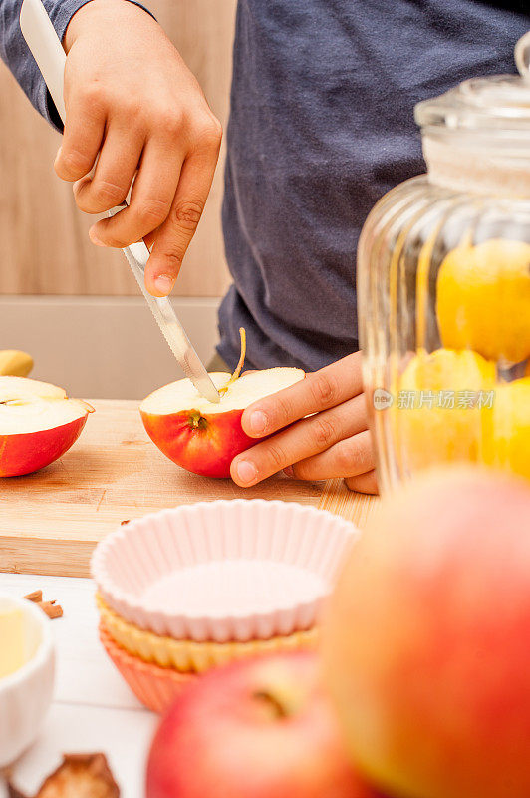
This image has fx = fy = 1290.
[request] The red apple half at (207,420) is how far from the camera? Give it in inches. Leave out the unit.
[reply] 25.3
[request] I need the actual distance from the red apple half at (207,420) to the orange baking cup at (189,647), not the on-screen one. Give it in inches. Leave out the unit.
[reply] 10.2
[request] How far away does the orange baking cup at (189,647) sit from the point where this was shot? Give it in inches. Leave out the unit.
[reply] 15.5
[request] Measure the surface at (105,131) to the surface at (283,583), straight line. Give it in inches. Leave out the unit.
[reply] 11.0
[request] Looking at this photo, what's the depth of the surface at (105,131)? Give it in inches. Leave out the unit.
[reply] 24.9
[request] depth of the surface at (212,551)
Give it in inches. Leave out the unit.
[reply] 18.3
